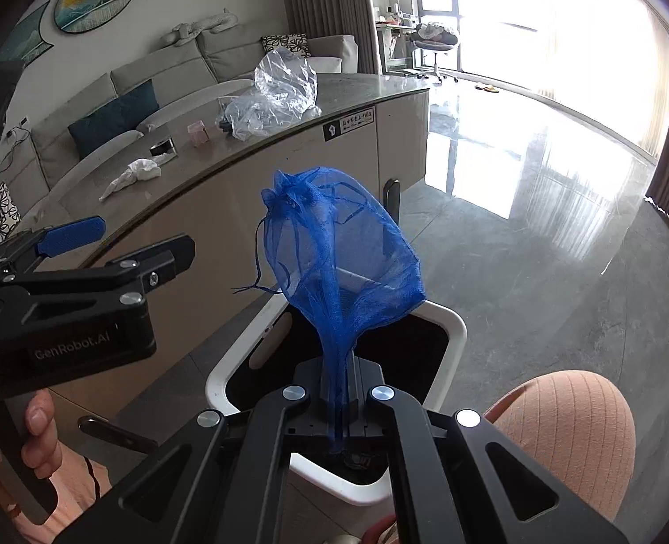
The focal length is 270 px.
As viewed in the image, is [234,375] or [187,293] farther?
[187,293]

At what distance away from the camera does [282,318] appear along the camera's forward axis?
0.296m

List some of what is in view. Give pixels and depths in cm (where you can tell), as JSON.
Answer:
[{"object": "blue mesh bag", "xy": [339, 249]}, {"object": "white bin", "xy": [450, 333], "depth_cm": 24.8}]

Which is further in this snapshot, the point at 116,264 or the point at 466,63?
the point at 466,63

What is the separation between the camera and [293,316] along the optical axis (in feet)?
1.029

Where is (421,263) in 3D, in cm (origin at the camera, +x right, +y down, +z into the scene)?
(22.9, -2.4, 69.1)

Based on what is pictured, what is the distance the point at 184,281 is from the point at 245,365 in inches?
6.13

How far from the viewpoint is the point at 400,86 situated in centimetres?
47.1

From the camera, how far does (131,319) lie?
0.202 feet

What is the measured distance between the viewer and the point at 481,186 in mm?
916

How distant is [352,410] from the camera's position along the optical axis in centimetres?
7.4

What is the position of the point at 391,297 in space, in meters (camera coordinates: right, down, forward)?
(0.020, 0.009, 0.096)

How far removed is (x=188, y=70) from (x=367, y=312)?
2.290 m

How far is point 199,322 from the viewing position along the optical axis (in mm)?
386

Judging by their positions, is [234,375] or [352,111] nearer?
[234,375]

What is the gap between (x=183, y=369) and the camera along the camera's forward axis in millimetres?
560

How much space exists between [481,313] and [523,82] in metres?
3.750
